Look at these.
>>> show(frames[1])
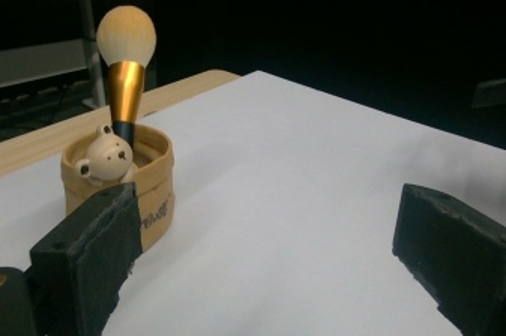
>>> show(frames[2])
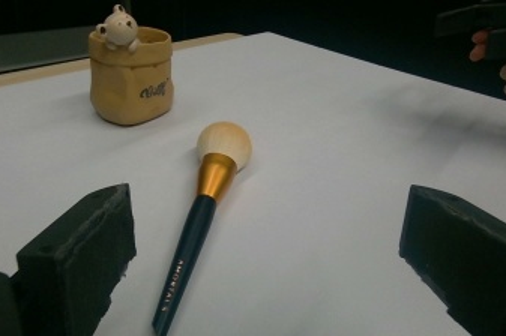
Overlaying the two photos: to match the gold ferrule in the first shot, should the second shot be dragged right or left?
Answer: left
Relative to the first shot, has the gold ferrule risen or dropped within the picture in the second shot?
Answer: dropped
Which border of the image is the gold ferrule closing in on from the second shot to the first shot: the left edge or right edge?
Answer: left edge
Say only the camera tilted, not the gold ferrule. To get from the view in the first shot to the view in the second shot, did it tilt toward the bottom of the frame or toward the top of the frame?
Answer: toward the top of the frame
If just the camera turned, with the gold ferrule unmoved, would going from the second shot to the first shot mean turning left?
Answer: no
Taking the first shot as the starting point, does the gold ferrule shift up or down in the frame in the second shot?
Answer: down
